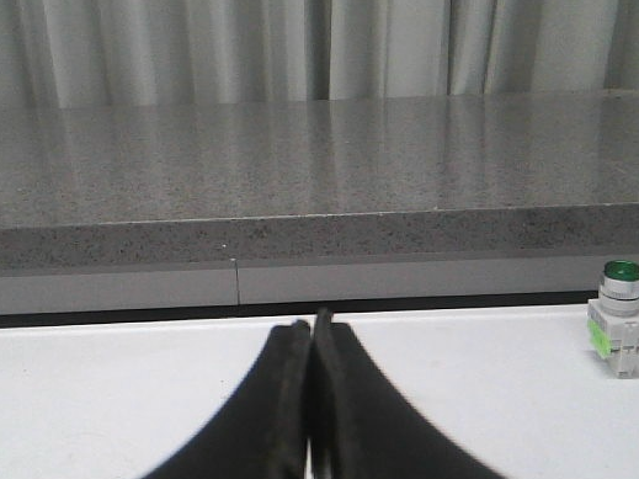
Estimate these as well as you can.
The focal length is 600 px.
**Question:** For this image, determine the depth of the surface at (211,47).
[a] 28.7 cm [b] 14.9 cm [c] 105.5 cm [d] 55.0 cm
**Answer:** [c]

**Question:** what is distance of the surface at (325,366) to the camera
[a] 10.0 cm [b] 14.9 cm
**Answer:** [a]

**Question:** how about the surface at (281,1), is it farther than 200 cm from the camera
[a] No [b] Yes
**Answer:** [a]

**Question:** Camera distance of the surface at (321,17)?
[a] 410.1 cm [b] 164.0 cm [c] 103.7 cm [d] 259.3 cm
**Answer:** [c]

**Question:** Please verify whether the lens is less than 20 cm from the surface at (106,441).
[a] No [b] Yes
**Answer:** [a]

